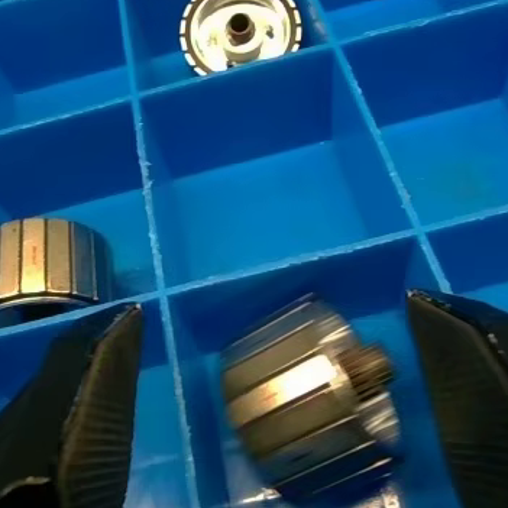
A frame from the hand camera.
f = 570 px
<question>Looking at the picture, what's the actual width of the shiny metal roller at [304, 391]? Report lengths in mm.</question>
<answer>32 millimetres.</answer>
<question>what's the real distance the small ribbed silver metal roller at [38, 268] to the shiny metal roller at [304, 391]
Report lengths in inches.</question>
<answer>2.5 inches.</answer>
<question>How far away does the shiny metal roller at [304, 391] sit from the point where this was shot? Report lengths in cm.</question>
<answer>10.7 centimetres.</answer>
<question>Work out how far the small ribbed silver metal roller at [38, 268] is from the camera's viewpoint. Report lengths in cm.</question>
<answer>12.7 centimetres.</answer>
